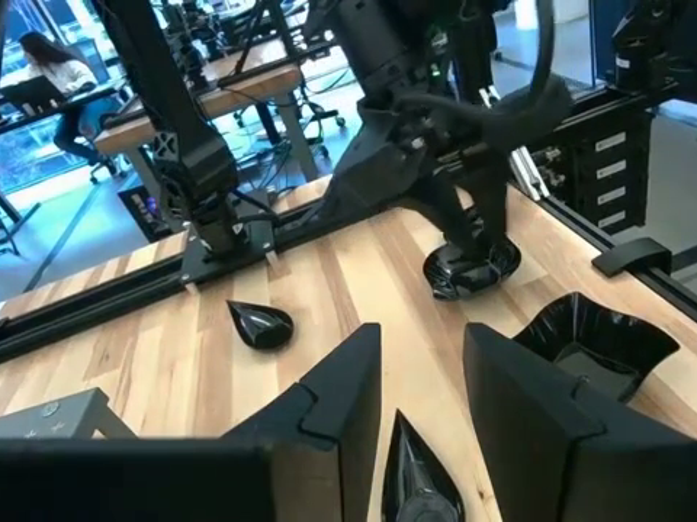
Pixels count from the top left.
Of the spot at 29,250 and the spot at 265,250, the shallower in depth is the spot at 265,250.
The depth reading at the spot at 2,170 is 4.15 meters.
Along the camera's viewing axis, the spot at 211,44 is 2.37 meters out.
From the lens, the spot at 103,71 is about 3.88 meters away.
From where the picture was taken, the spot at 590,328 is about 0.33 meters away.
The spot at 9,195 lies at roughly 4.23 meters from the camera.
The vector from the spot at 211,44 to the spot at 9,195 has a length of 2.95 meters.
